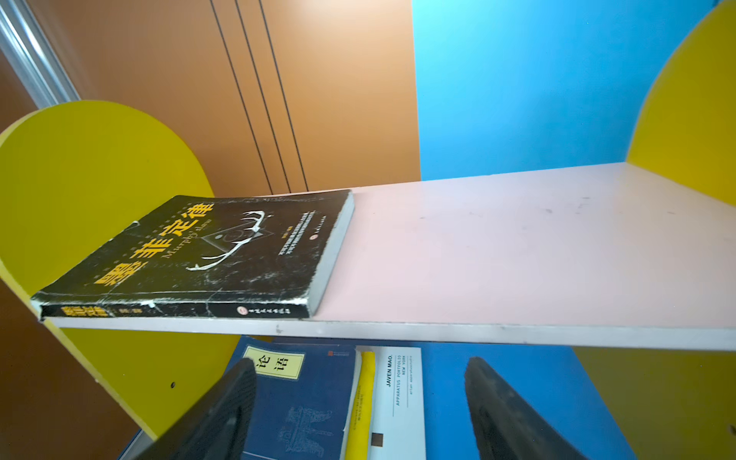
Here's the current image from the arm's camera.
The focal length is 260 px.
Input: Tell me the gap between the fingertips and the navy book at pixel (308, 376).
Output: 28.1 cm
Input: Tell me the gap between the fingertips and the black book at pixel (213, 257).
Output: 14.3 cm
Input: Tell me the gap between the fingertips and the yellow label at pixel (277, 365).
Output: 31.1 cm
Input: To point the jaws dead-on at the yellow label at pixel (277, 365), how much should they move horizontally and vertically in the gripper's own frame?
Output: left 10.9 cm; down 23.4 cm
